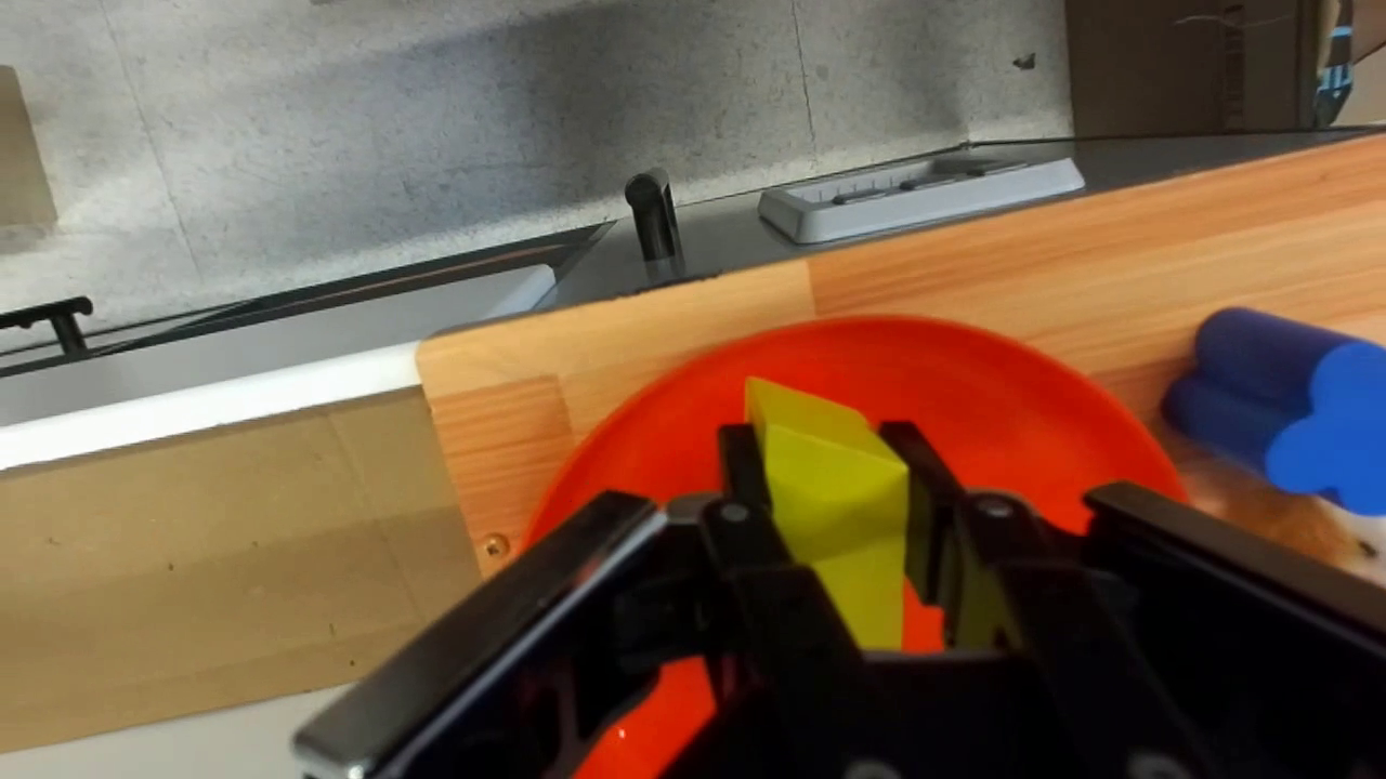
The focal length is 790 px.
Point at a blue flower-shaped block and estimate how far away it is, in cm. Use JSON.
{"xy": [1278, 401], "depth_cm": 17.2}
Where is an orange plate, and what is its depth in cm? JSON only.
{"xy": [1036, 436], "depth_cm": 20.7}
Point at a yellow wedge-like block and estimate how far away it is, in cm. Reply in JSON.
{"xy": [835, 472], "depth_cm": 14.9}
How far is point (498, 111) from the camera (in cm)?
72.9
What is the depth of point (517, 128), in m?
0.733
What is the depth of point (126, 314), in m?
0.788
